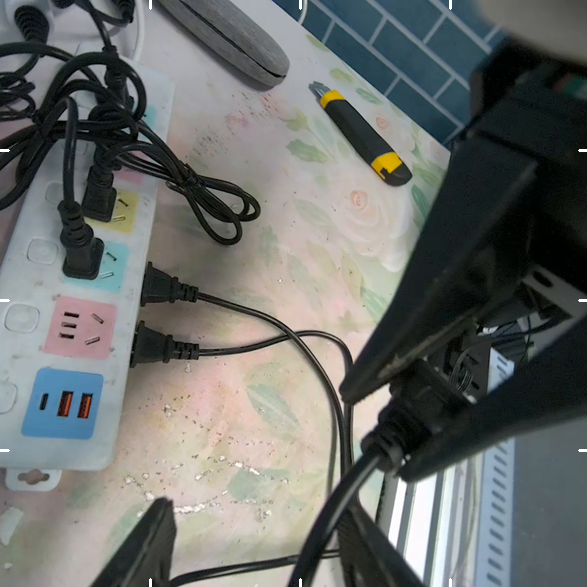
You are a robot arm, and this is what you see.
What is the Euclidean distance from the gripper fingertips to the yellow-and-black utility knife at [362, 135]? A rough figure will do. 41 cm.
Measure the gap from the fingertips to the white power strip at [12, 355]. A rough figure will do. 16 cm.
